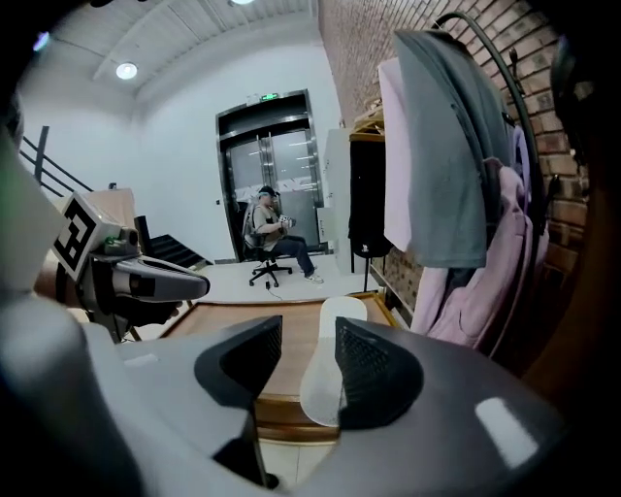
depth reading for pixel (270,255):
6.4 feet.
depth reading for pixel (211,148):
7.8 feet.
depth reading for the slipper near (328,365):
0.7 feet.
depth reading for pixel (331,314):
1.1 feet.
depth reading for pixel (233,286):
6.7 feet.
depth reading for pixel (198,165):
8.1 feet.
